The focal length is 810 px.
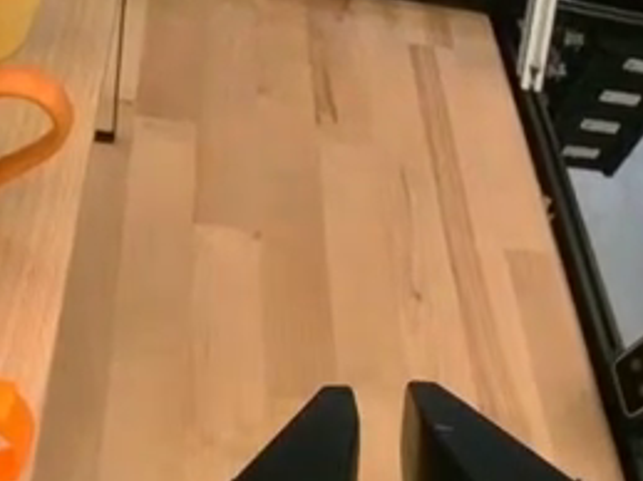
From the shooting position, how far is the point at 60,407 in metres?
0.460

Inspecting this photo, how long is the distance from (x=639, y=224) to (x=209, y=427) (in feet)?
5.653

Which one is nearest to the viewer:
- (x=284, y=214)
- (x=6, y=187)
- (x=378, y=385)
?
(x=6, y=187)

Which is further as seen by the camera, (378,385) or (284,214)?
(284,214)

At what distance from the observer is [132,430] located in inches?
18.17

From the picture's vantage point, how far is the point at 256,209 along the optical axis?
0.591 metres

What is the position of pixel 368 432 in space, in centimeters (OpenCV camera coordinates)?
(2.9, 12.0, 49.7)

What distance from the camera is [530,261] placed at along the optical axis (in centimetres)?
62.5

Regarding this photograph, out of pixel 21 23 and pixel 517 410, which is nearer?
pixel 21 23

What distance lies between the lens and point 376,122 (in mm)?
687

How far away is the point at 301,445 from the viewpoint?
3.28 inches

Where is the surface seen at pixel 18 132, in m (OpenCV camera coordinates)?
(-0.136, -0.048, 0.360)

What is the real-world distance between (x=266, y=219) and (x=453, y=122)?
21.7 cm

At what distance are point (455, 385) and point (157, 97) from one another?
0.321m

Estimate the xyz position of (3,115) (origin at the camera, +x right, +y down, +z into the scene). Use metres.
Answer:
(-0.143, -0.056, 0.360)

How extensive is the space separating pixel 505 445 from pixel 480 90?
2.284 feet

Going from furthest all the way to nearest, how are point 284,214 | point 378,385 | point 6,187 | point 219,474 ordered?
point 284,214, point 378,385, point 219,474, point 6,187

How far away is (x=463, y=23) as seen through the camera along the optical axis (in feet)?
2.672

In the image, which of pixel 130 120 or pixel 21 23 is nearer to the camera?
pixel 21 23

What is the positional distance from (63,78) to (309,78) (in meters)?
0.311

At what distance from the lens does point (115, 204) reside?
0.563m

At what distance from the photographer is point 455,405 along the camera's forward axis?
0.316 feet

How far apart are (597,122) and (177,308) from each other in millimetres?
604
